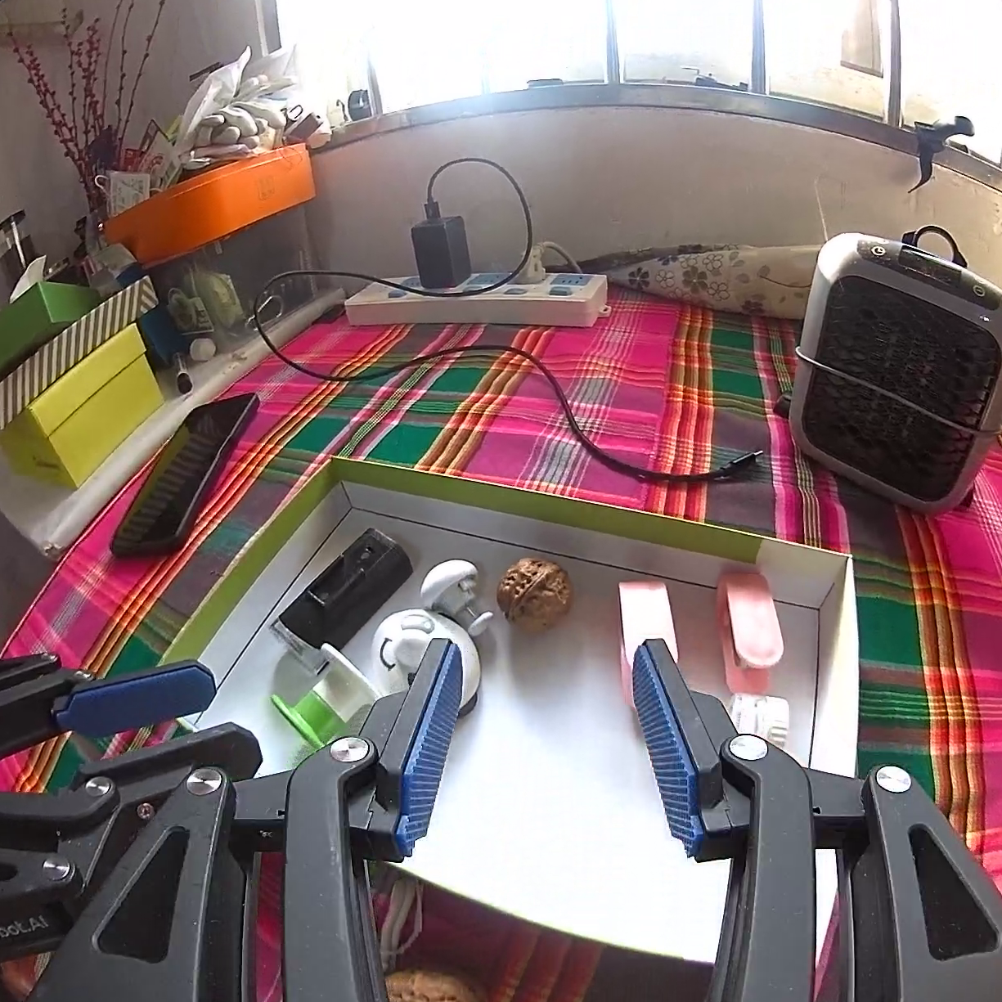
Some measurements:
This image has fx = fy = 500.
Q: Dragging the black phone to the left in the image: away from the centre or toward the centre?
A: away from the centre
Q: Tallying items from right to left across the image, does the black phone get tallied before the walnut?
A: no
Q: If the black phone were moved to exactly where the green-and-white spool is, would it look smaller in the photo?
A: no
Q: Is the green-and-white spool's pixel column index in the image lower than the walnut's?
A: yes
